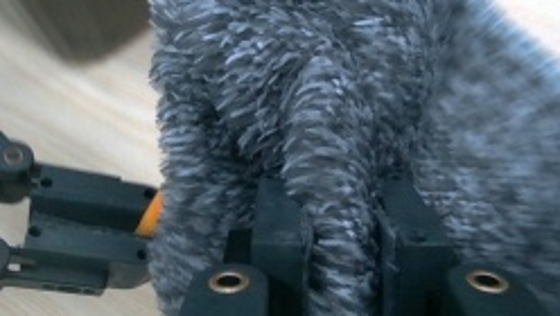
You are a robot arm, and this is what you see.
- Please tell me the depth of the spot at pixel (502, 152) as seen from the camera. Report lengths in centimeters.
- 12 centimeters
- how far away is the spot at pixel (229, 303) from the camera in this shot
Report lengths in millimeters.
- 65 millimeters
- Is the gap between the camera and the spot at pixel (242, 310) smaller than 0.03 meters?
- no
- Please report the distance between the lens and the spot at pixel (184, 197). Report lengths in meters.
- 0.09 meters
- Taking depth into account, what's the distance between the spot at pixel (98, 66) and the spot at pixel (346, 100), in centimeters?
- 24 centimeters
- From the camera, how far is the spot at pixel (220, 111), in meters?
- 0.09 meters
